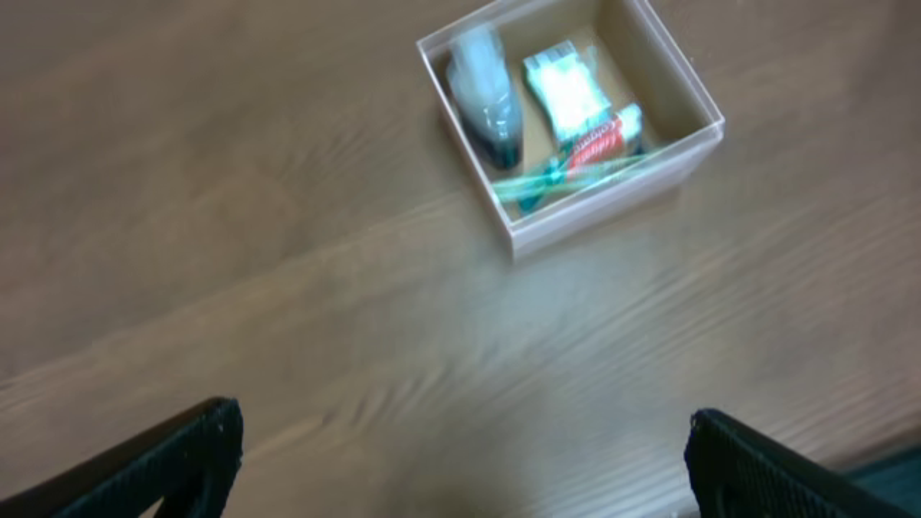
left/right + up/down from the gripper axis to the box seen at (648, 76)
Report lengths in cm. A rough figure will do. 17 cm to the right, 4 cm up
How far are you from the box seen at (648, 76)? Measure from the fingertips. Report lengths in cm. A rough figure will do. 42 cm
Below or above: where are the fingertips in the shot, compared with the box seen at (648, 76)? below
